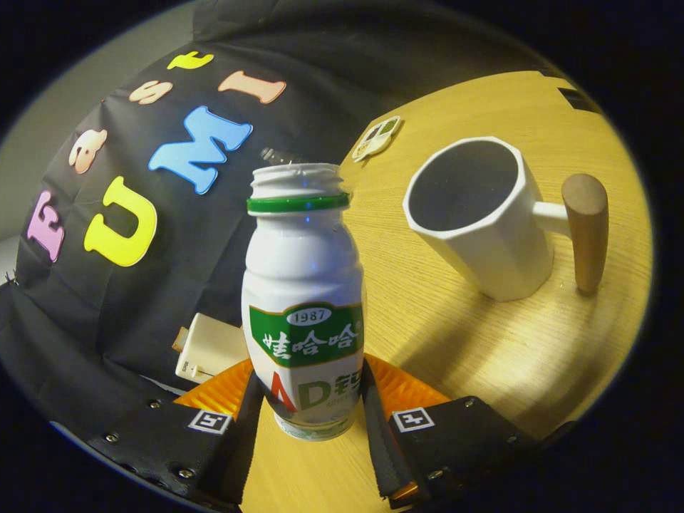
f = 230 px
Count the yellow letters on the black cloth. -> Two yellow letters
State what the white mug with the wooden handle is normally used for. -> It is normally used for drinking beverages such as coffee or tea.
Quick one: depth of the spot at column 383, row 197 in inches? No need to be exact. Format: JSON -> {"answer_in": 15}
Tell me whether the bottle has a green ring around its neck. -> Yes, it does.
